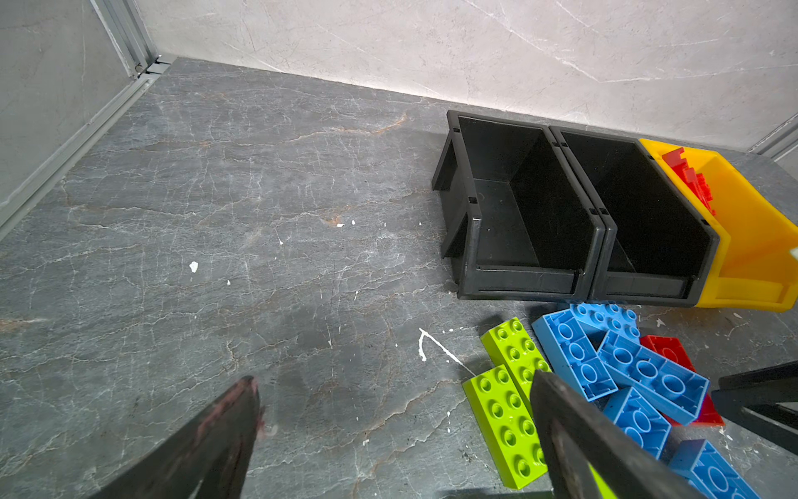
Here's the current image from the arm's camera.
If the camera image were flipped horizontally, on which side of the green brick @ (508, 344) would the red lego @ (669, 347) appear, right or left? Left
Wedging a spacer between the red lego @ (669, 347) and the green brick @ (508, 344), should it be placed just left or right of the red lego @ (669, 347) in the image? Left
